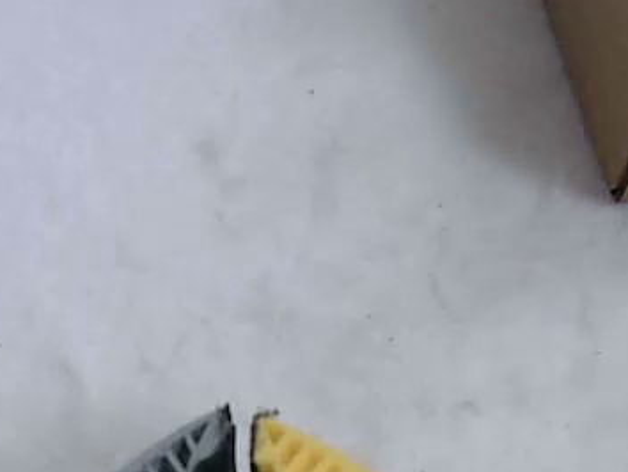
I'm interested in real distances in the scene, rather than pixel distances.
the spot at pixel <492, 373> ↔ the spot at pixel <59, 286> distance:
0.114 meters
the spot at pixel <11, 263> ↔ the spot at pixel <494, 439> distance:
0.134 meters
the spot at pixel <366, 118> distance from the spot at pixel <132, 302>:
0.085 meters
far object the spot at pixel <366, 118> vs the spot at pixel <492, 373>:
the spot at pixel <366, 118>
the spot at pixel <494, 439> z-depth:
0.183 meters
